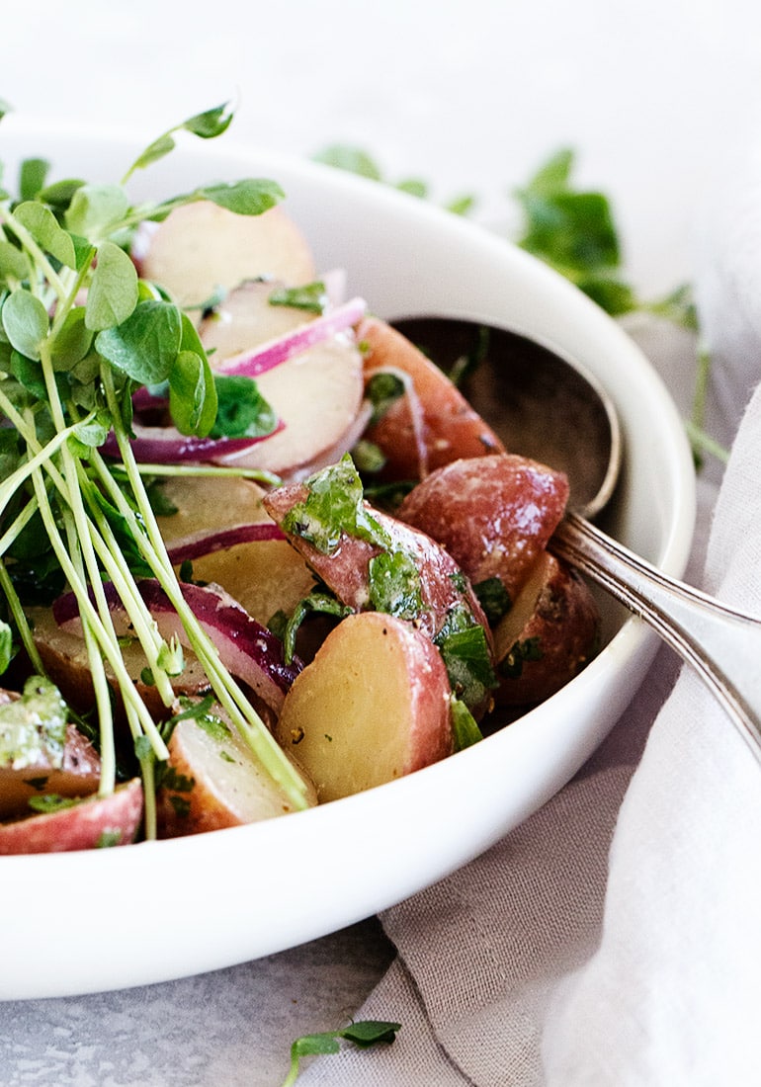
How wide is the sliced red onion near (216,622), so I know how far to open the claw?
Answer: about 1.3 cm
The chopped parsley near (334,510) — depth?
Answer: about 35.5 cm
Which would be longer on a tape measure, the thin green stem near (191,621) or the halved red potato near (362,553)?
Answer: the thin green stem
